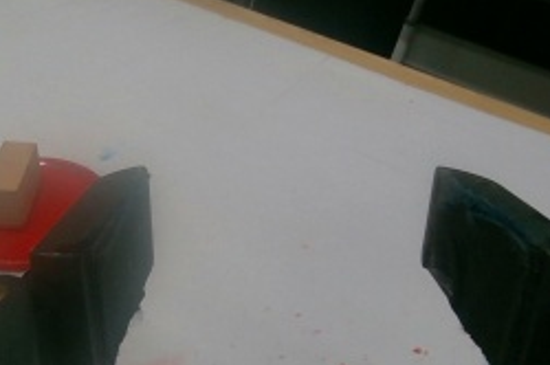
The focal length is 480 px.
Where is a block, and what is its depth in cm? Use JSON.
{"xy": [12, 183], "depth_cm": 20.0}
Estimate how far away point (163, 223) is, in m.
0.25
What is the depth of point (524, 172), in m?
0.37
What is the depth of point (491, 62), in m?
1.60
